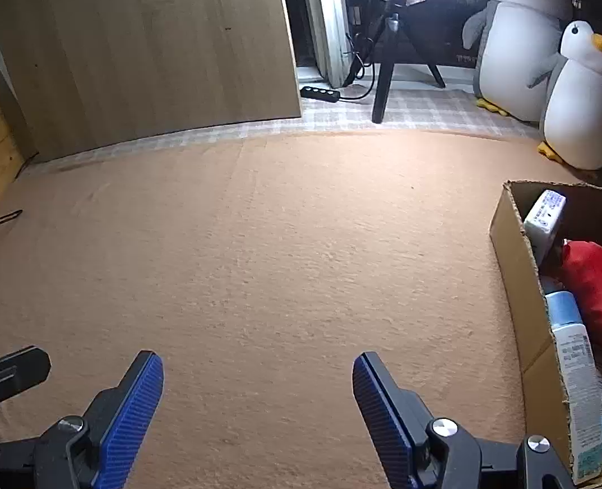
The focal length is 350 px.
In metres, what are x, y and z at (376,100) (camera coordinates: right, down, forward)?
(0.112, -0.203, 0.455)

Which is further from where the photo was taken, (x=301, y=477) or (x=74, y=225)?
(x=74, y=225)

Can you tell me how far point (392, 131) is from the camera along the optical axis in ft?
1.455

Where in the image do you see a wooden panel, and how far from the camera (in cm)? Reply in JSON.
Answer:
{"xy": [143, 18], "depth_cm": 40.2}

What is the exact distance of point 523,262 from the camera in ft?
0.759

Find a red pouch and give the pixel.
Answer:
(600, 304)

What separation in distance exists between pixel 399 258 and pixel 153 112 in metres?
0.448

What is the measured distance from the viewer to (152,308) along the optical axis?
30.3cm

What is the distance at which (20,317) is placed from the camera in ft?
1.021

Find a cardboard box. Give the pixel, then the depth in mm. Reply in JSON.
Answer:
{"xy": [515, 237], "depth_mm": 245}

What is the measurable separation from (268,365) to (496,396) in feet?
0.601

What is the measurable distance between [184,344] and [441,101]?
0.508 meters

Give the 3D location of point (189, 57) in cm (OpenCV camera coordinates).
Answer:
(-15.6, -28.3, 44.5)

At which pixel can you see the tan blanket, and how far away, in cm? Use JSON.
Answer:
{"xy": [255, 243], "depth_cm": 34.1}

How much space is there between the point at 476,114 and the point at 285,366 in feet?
1.527

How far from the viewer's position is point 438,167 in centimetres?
38.4

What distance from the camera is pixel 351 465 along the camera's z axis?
0.655 ft

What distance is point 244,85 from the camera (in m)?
0.470

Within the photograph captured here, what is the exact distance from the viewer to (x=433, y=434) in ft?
0.236

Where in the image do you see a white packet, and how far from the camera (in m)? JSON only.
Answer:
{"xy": [546, 212], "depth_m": 0.237}

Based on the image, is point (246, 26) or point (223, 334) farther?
point (246, 26)

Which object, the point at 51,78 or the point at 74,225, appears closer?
the point at 74,225
